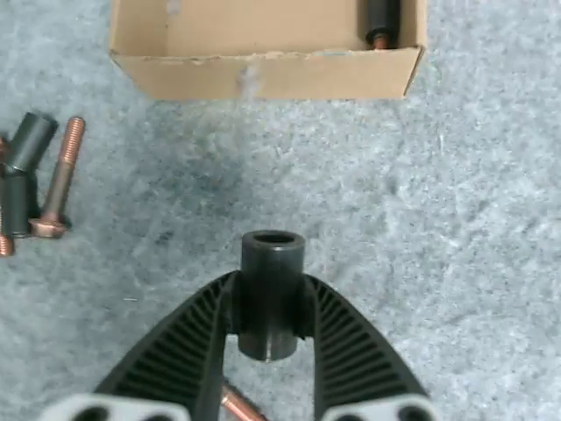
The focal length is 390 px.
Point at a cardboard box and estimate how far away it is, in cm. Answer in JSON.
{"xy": [181, 48], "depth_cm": 24.5}
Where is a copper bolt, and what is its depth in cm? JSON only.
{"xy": [234, 403], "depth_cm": 20.2}
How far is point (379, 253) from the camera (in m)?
0.21
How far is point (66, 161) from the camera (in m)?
0.23
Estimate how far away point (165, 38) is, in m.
0.24
